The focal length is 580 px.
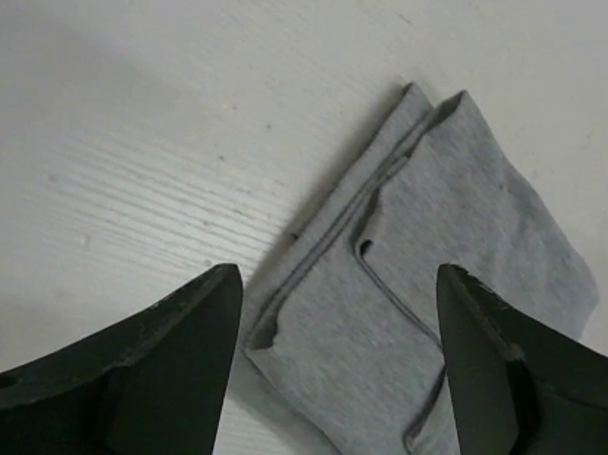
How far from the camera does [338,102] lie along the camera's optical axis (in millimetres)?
288

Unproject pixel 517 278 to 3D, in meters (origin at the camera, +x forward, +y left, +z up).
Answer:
(0.313, -0.119, -0.028)

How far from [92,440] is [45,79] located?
17.7cm

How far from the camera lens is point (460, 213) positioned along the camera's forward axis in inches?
11.63

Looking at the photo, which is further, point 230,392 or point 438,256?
point 438,256

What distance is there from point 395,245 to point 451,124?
0.071 metres

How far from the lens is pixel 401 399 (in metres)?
0.282

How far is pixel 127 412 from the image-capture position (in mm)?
84

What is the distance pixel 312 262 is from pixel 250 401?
65mm

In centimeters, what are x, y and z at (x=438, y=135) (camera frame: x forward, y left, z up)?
(29.4, -7.0, 4.8)

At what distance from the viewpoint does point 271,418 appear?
25.5cm

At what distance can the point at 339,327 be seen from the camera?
0.872ft

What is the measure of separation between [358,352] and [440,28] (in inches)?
7.69

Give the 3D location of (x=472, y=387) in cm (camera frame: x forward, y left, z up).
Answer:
(10.8, -3.2, -3.0)

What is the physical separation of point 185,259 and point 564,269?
219 millimetres

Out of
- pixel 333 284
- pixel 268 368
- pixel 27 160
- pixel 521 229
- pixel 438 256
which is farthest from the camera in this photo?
pixel 521 229

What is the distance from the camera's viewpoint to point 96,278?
22.1cm

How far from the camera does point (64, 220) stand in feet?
0.710

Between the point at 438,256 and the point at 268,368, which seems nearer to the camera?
the point at 268,368

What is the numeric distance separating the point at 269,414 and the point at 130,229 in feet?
0.325

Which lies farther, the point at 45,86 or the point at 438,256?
the point at 438,256

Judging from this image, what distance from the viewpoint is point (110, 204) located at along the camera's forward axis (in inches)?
8.88

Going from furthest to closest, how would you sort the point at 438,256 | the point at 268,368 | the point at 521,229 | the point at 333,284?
1. the point at 521,229
2. the point at 438,256
3. the point at 333,284
4. the point at 268,368
